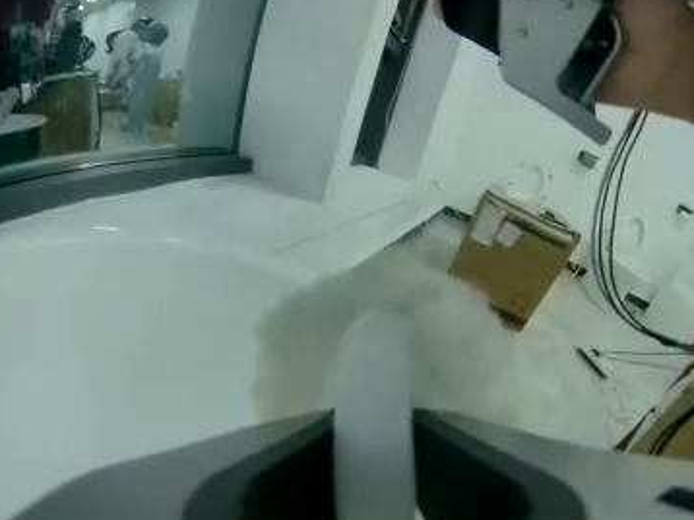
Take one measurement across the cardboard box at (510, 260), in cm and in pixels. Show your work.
Actual span ≈ 47.9 cm
Edge pixels: (463, 237), (554, 282)
Span in the image = √((554 - 463)² + (282 - 237)²) = 102 px
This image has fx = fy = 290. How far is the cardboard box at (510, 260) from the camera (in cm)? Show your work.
Depth = focal length · actual span / span in the image = 290 · 47.9 / 102 = 136.2 cm
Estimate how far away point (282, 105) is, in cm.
73.1
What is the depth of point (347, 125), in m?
0.71
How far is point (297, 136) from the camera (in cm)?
74.8
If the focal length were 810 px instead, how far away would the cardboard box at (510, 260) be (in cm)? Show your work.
Depth = focal length · actual span / span in the image = 810 · 47.9 / 102 = 380.4 cm
